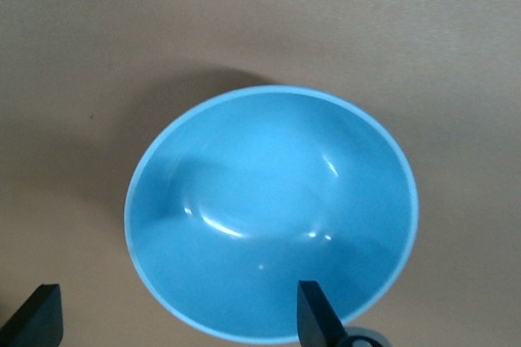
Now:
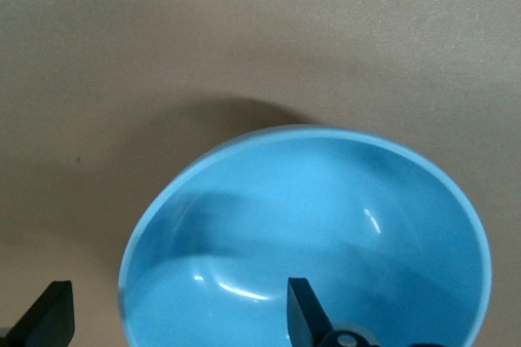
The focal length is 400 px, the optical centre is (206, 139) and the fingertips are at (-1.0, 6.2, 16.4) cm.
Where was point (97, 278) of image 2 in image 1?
[106, 222]
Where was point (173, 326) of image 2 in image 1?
[174, 259]
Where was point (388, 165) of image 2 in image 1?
[344, 123]
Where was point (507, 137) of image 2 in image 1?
[447, 107]
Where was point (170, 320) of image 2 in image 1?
[170, 254]
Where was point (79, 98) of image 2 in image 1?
[94, 65]
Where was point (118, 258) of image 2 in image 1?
[122, 205]
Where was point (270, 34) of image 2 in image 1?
[252, 16]
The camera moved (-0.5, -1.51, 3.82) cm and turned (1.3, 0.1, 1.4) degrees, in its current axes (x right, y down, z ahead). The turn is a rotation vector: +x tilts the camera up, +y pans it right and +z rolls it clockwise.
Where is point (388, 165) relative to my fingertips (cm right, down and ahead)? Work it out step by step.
Same point in image 1: (344, 123)
Lens distortion: small
Corrected for the turn = (344, 123) rotated by (-1.3, -0.1, -1.4) degrees = (343, 129)
Shift in x = 343 − 388 = -45 px
Pixels from centre = 343 − 206 = 137 px
Depth = (focal length × move right − pixels from centre × move ahead) ÷ shift = (400 × (-0.5) − 137 × 3.82) ÷ (-45) = (-200 − 523.34) ÷ (-45) = -723.34 ÷ (-45) = 16.1 cm
Right of the camera = (x − centre x) × depth ÷ focal length = (388 − 206) × 16.1 ÷ 400 = 7.3 cm
Down from the camera = (y − centre y) × depth ÷ focal length = (165 − 139) × 16.1 ÷ 400 = 1.0 cm
Offset = (right, down, depth) − fingertips = (7.3, 1.0, 16.1) − (-1.0, 6.2, 16.4) = (8.3, -5.2, -0.3) cm
Is that point where the fingertips would close? no
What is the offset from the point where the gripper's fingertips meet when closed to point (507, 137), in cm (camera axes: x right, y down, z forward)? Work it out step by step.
Same point in image 1: (447, 107)
Lens distortion: small
Corrected for the turn = (447, 107) rotated by (-1.3, -0.1, -1.4) degrees = (445, 110)
Shift in x = 445 − 507 = -62 px
Pixels from centre = 445 − 206 = 239 px
Depth = (focal length × move right − pixels from centre × move ahead) ÷ shift = (400 × (-0.5) − 239 × 3.82) ÷ (-62) = (-200 − 912.98) ÷ (-62) = -1112.98 ÷ (-62) = 18.0 cm
Right of the camera = (x − centre x) × depth ÷ focal length = (507 − 206) × 18.0 ÷ 400 = 13.5 cm
Down from the camera = (y − centre y) × depth ÷ focal length = (137 − 139) × 18.0 ÷ 400 = -0.1 cm
Offset = (right, down, depth) − fingertips = (13.5, -0.1, 18.0) − (-1.0, 6.2, 16.4) = (14.5, -6.3, 1.6) cm
Is that point where the fingertips would close? no
